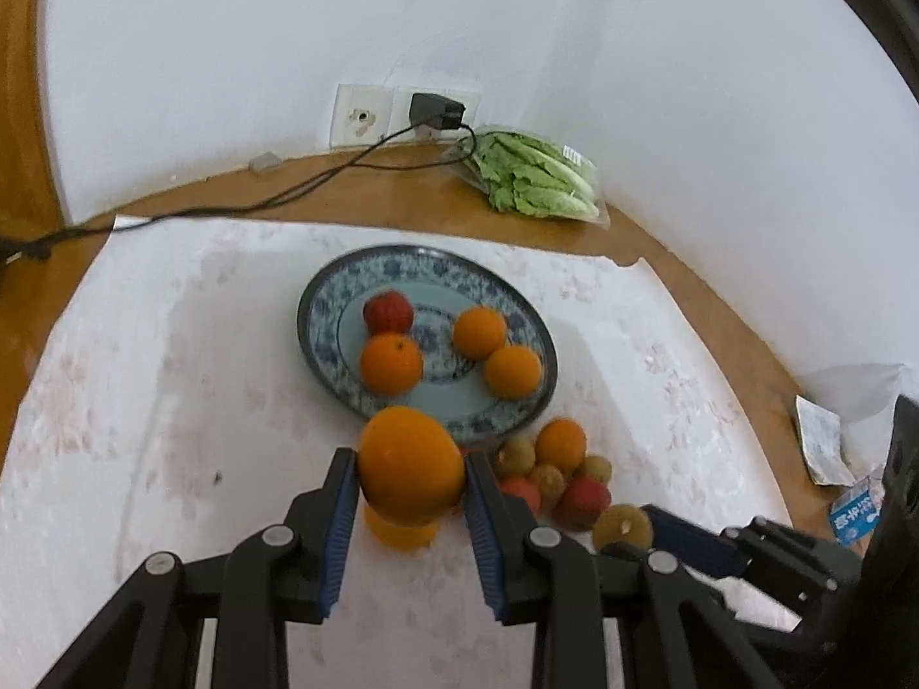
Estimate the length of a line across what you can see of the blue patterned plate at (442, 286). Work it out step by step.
Real size ≈ 17.4 cm
Edge pixels: (299, 304), (556, 377)
Size in the image = √((556 - 299)² + (377 - 304)²) = 267 px
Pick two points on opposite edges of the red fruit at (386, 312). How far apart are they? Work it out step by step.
Real size ≈ 3.1 cm
Edge pixels: (363, 314), (413, 310)
Size in the image = √((413 - 363)² + (314 - 310)²) = 50 px
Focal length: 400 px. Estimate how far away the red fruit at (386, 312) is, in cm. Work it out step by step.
Depth = focal length · real size / size in the image = 400 · 3.1 / 50 = 24.8 cm
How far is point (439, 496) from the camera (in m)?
0.106
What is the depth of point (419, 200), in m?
0.419
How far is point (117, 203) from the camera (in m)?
0.309
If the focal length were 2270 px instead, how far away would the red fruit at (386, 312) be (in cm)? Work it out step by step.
Depth = focal length · real size / size in the image = 2270 · 3.1 / 50 = 140.7 cm
